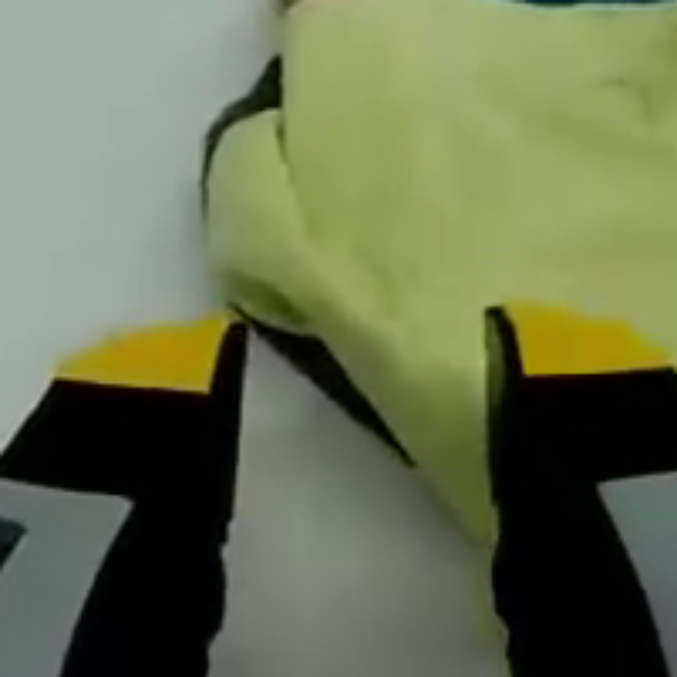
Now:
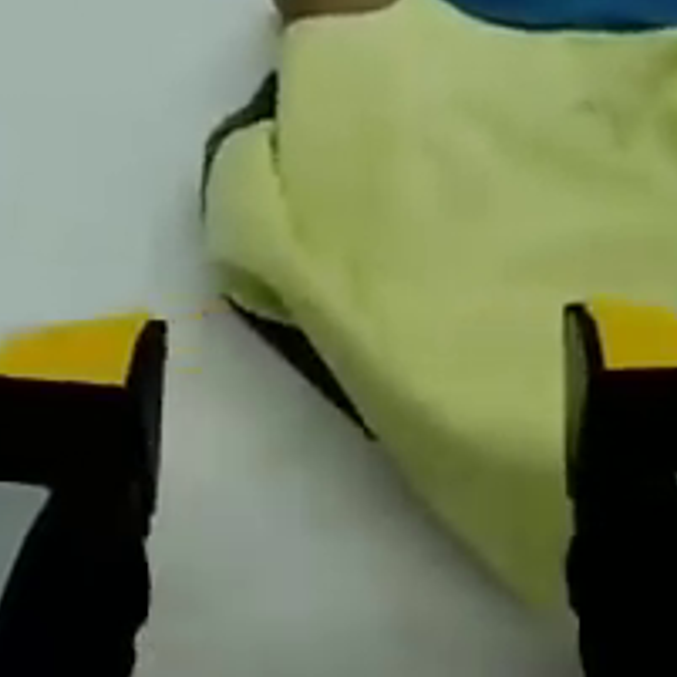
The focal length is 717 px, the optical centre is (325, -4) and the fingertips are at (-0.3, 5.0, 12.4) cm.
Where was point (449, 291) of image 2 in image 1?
[471, 279]
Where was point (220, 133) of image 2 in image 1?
[221, 124]
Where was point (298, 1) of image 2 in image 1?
out of view
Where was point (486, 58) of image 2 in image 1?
[501, 33]
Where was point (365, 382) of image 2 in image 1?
[390, 393]
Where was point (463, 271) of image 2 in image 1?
[484, 256]
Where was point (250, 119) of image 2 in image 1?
[253, 108]
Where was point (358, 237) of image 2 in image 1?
[373, 225]
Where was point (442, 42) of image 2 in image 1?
[453, 17]
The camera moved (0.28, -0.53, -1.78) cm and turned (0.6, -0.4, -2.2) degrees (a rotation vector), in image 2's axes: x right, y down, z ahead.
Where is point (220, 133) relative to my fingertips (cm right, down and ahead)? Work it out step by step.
Same point in image 1: (221, 124)
Lens distortion: small
Corrected for the turn = (221, 124) rotated by (-0.6, 0.4, 2.2) degrees = (221, 128)
Shift in y = 128 − 133 = -5 px, too small to triangulate
Depth by eye ≈ 21.6 cm
Right of the camera = (x − centre x) × depth ÷ focal length = (220 − 325) × 21.6 ÷ 717 = -3.2 cm
Down from the camera = (y − centre y) × depth ÷ focal length = (133 − (-4)) × 21.6 ÷ 717 = 4.1 cm
From the fingertips = (right, down, depth) − fingertips = (-3.2, 4.1, 21.6) − (-0.3, 5.0, 12.4) = (-2.9, -0.9, 9.2) cm
Between the fingers? no
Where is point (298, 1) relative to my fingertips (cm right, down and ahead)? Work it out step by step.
Same point in image 1: out of view, so can't triangulate
Depth by eye ≈ 24.4 cm
Right of the camera = (x − centre x) × depth ÷ focal length = (298 − 325) × 24.4 ÷ 717 = -0.9 cm
Down from the camera = (y − centre y) × depth ÷ focal length = (1 − (-4)) × 24.4 ÷ 717 = 0.2 cm
From the fingertips = (right, down, depth) − fingertips = (-0.9, 0.2, 24.4) − (-0.3, 5.0, 12.4) = (-0.6, -4.8, 12.0) cm
Between the fingers? no
